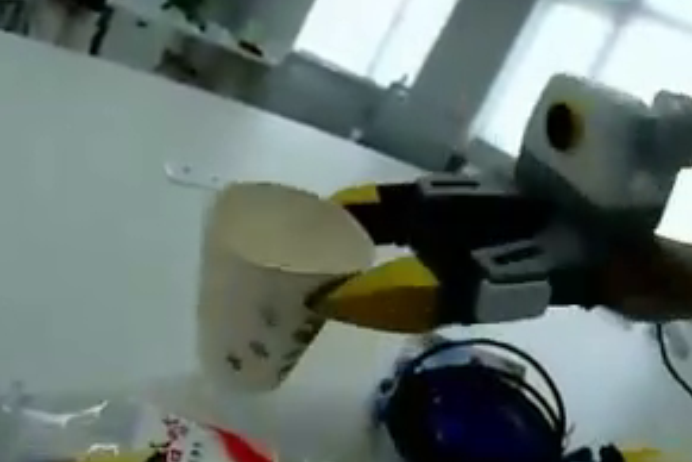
Input: Would a 0.12 m slot accommodate the paper cup widthwise?
1. Yes 2. No
Output: 1
Input: What length does the paper cup have?
1. 0.021 m 2. 0.092 m 3. 0.044 m
Output: 2
Input: distance camera the paper cup
1. 0.384 m 2. 0.213 m 3. 0.692 m
Output: 2
